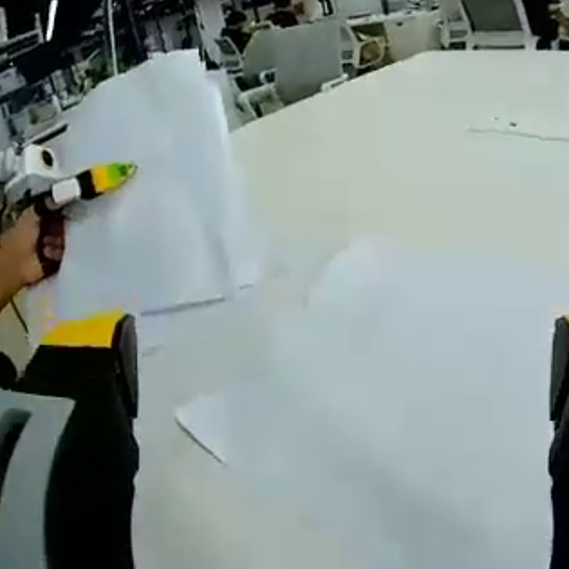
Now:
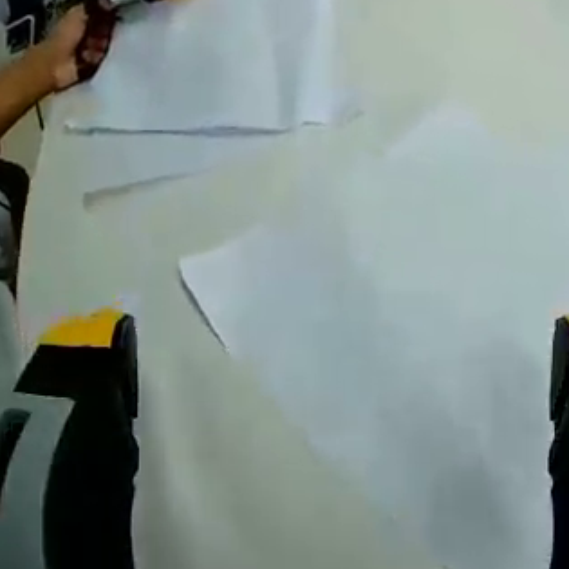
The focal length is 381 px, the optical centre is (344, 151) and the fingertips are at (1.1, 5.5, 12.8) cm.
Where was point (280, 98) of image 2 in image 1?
[216, 270]
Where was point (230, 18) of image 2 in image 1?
[158, 206]
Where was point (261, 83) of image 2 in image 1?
[196, 260]
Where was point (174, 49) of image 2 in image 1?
[118, 240]
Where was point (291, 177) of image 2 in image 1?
[241, 336]
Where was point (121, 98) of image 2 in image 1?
[85, 288]
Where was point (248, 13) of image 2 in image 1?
[172, 198]
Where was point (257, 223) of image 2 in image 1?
[224, 379]
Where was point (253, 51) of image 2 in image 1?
[184, 232]
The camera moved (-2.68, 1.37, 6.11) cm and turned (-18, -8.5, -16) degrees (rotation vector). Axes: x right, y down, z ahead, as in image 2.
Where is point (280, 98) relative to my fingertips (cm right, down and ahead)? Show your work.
Same point in image 1: (216, 270)
Lens distortion: too large to triangulate
Depth: about 26.2 cm
Right of the camera = (x - centre x) * depth / focal length = (280 - 344) * 26.2 / 381 = -4.4 cm
Down from the camera = (y - centre y) * depth / focal length = (98 - 151) * 26.2 / 381 = -3.6 cm
Offset = (right, down, depth) - fingertips = (-4.4, -3.6, 26.2) - (1.1, 5.5, 12.8) = (-5.5, -9.1, 13.4) cm
Would closing now pinch that exact spot? no
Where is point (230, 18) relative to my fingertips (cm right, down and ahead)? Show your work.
Same point in image 1: (158, 206)
Lens distortion: too large to triangulate
Depth: about 27.4 cm
Right of the camera: about -8.8 cm
Down from the camera: about -10.3 cm
Offset = (right, down, depth) - fingertips = (-8.8, -10.3, 27.4) - (1.1, 5.5, 12.8) = (-9.9, -15.8, 14.6) cm
Would closing now pinch that exact spot? no
